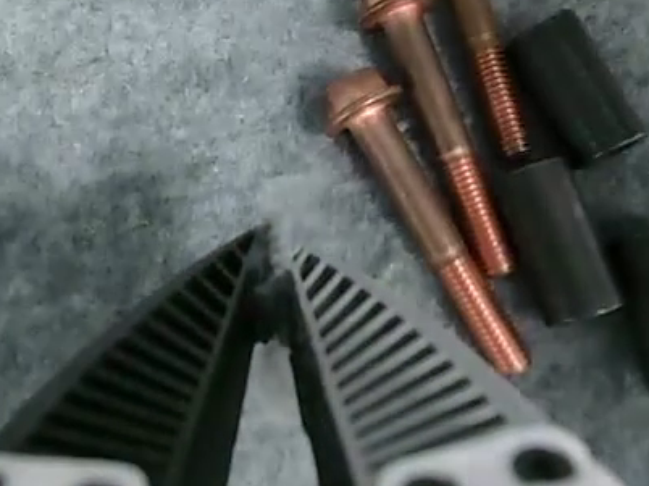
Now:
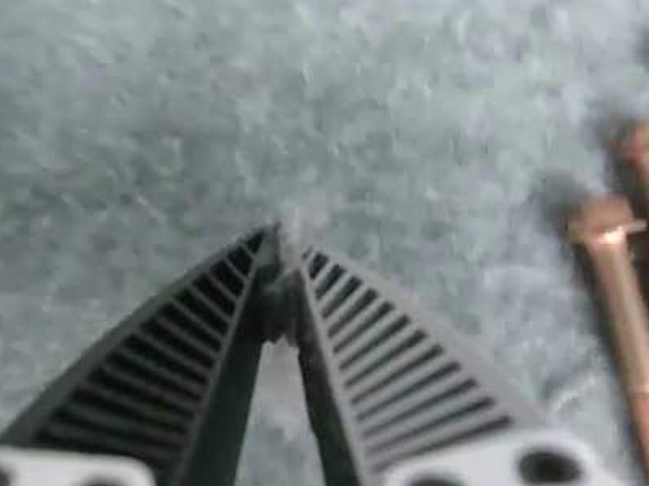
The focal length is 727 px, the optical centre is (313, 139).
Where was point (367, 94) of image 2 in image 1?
[90, 50]
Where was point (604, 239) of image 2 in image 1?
[363, 116]
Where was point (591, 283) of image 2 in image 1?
[369, 166]
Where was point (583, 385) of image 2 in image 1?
[387, 271]
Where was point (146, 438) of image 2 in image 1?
on the gripper
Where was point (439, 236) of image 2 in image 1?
[204, 172]
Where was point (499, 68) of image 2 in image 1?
out of view
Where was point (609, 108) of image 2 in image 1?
out of view
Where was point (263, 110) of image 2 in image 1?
out of view
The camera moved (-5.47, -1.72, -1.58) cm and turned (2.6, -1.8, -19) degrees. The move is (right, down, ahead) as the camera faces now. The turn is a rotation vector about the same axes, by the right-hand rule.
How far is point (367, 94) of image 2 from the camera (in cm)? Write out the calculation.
Match in image 1: (90, 50)
Lens distortion: small
Corrected for the turn = (90, 50) rotated by (-2.6, 1.8, 19) degrees = (151, 20)
Disparity in x = 151 - 367 = -216 px
Pixels from centre = 151 - 313 = -162 px
Depth = (focal length · move right - pixels from centre · move ahead) / disparity = (727 · (-5.47) - (-162) · (-1.58)) / (-216) = (-3976.69 - 255.96) / (-216) = -4232.65 / (-216) = 19.6 cm
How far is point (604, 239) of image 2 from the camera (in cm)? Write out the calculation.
Match in image 1: (363, 116)
Lens distortion: small
Corrected for the turn = (363, 116) rotated by (-2.6, 1.8, 19) degrees = (385, 170)
Disparity in x = 385 - 604 = -219 px
Pixels from centre = 385 - 313 = 72 px
Depth = (focal length · move right - pixels from centre · move ahead) / disparity = (727 · (-5.47) - 72 · (-1.58)) / (-219) = (-3976.69 - (-113.76)) / (-219) = -3862.93 / (-219) = 17.6 cm
